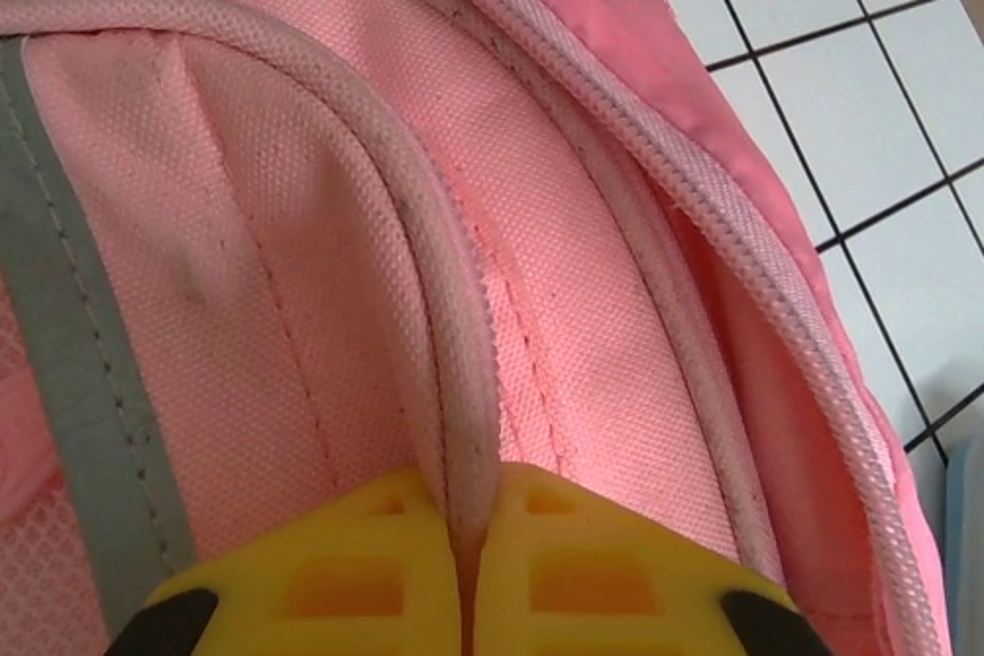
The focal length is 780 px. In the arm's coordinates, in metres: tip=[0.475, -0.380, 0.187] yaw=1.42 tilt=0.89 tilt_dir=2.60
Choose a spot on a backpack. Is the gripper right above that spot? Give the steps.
Backpack: pixel (275, 175)
Where the gripper would land: (232, 497)
Gap right in the image ≈ -0.028 m (measured in the arm's xy plane; from this camera angle, the point appears right of the landing spot)
Gap up in the image ≈ 0.034 m
Image right, in the arm's axes = (cos(yaw), sin(yaw)) = (cos(1.42), sin(1.42)) = (0.150, 0.989)
Image up, in the arm's axes = (-sin(yaw), cos(yaw)) = (-0.989, 0.150)
Move = gap right × image right + gap up × image up = -0.028 × (0.150, 0.989) + 0.034 × (-0.989, 0.150) = (-0.038, -0.023) m
Target = tip + move = (0.475, -0.380) + (-0.038, -0.023) = (0.437, -0.403) m
Distance to move = √((-0.038)² + (-0.023)²) = 0.044 m
Lined up (within 0.02 m)? 0.044 ≥ 0.02, so no
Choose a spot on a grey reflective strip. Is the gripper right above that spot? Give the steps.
Grey reflective strip: pixel (97, 403)
Where the gripper would land: (232, 497)
Gap right in the image ≈ -0.042 m
Gap up in the image ≈ 0.011 m
Image right, in the arm's axes = (cos(yaw), sin(yaw)) = (cos(1.42), sin(1.42)) = (0.150, 0.989)
Image up, in the arm's axes = (-sin(yaw), cos(yaw)) = (-0.989, 0.150)
Move = gap right × image right + gap up × image up = -0.042 × (0.150, 0.989) + 0.011 × (-0.989, 0.150) = (-0.017, -0.040) m
Target = tip + move = (0.475, -0.380) + (-0.017, -0.040) = (0.458, -0.420) m
Distance to move = √((-0.017)² + (-0.040)²) = 0.043 m
Lined up (within 0.02 m)? 0.043 ≥ 0.02, so no
